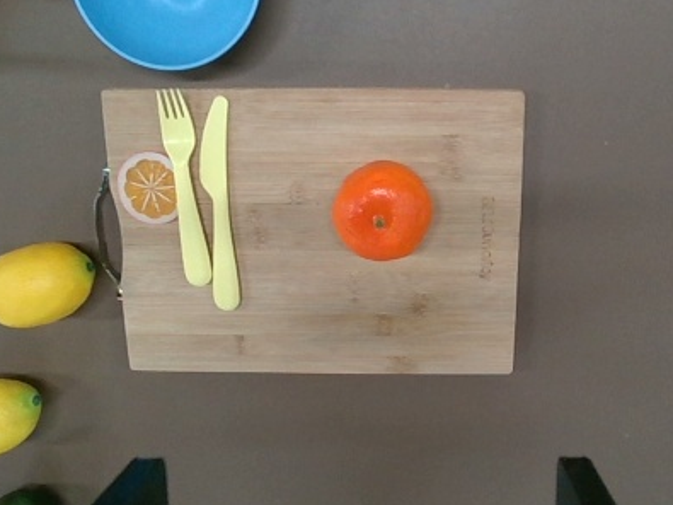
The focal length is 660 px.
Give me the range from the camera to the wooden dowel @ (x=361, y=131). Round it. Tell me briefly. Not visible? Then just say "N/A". N/A
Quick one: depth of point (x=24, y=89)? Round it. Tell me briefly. The camera is 55 centimeters from point (x=24, y=89).
